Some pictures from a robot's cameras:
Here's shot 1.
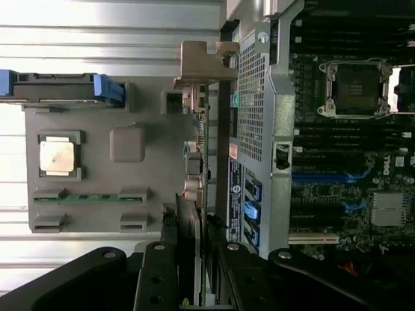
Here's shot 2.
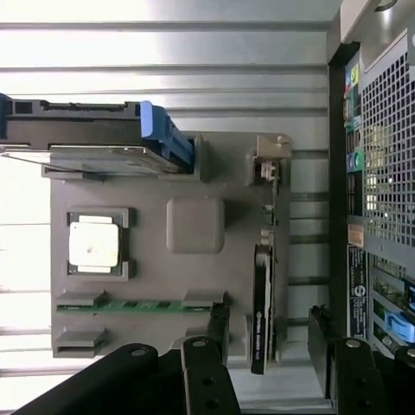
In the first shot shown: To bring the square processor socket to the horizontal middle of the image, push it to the left.
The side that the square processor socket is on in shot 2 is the left.
